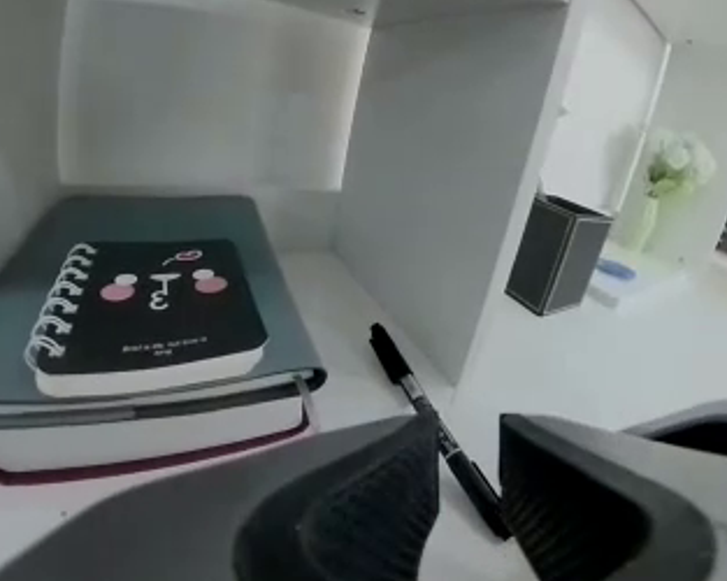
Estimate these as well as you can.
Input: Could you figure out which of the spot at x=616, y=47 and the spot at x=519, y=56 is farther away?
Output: spot at x=616, y=47
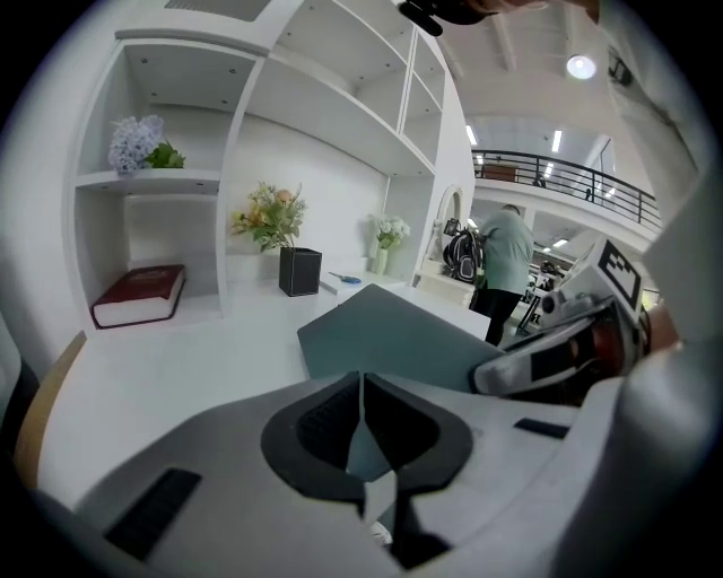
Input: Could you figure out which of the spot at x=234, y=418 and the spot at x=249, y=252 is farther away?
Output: spot at x=249, y=252
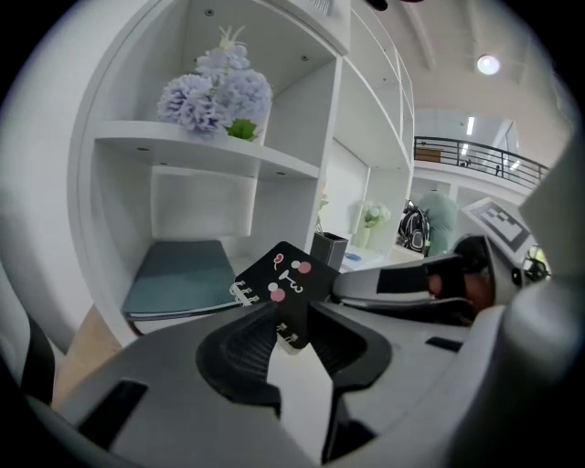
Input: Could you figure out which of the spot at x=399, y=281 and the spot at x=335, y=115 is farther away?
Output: spot at x=335, y=115
